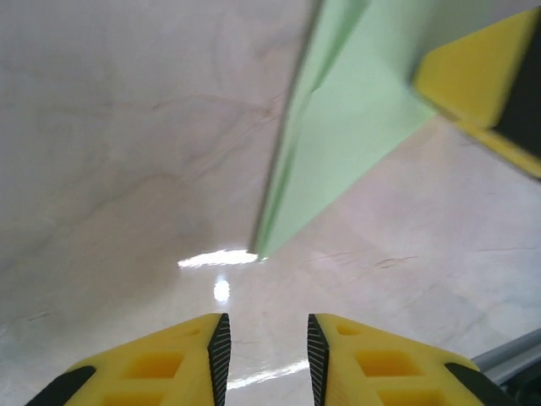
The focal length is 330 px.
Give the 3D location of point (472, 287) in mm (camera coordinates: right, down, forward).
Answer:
(143, 57, 226)

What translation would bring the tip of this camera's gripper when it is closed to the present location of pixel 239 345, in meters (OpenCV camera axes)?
(-0.011, 0.019, 0.035)

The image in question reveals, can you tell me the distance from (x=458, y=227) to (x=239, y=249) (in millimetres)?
144

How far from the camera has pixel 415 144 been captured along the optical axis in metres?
0.151

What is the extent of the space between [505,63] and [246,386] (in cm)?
14.8

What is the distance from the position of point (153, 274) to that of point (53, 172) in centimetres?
4.0

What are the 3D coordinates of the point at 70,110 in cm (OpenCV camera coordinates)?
(-4.7, -2.2, 7.9)

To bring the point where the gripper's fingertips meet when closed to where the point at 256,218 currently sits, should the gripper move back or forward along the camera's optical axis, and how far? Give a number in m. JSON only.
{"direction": "forward", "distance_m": 0.023}

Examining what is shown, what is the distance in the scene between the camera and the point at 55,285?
8.8 centimetres

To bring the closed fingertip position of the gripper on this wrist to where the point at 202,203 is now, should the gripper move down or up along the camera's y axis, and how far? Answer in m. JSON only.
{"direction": "up", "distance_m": 0.035}

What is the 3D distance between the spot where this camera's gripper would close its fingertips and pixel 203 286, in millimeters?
30

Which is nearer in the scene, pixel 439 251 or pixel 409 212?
pixel 409 212

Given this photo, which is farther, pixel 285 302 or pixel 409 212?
pixel 409 212

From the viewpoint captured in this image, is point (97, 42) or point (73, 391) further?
point (97, 42)

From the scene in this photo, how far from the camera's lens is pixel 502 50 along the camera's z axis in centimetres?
10.1

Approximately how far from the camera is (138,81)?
0.278 feet

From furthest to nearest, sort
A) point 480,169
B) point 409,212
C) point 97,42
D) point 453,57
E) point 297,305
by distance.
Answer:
point 480,169 → point 409,212 → point 297,305 → point 453,57 → point 97,42

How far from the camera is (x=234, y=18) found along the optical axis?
9.3cm

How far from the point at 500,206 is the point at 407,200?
0.103 m

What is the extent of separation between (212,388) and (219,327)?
14 mm

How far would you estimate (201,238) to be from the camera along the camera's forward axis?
4.20 inches

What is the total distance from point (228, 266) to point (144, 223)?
0.034 metres

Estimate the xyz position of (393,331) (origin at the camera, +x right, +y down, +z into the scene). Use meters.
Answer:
(0.072, 0.072, 0.186)

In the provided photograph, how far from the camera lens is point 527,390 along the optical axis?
1.119ft

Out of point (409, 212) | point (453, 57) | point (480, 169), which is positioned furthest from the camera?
point (480, 169)

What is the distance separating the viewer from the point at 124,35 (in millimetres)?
81

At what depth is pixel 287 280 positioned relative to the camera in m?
0.132
